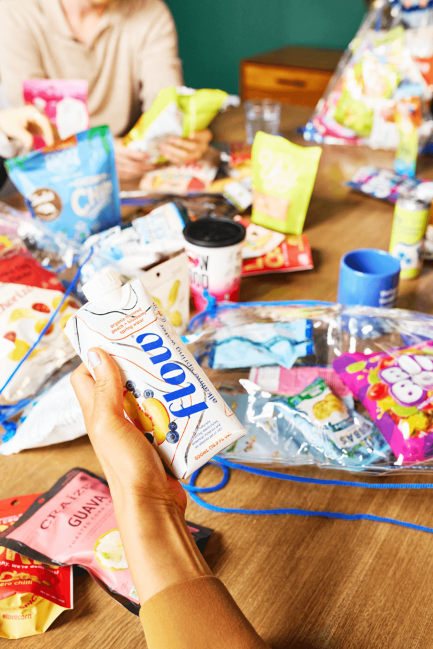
From the image, the width of the disposable coffee cup at (214, 259) is estimated at 7.6 cm.
Comparing the teal snack bag at (71, 183) with the pink packaging at (295, 379), the nearer to the camera is the pink packaging.
In the real world, the longest dimension of the disposable coffee cup at (214, 259) is about 13.1 cm.
For the teal snack bag at (71, 183), the width is 17.6 cm.
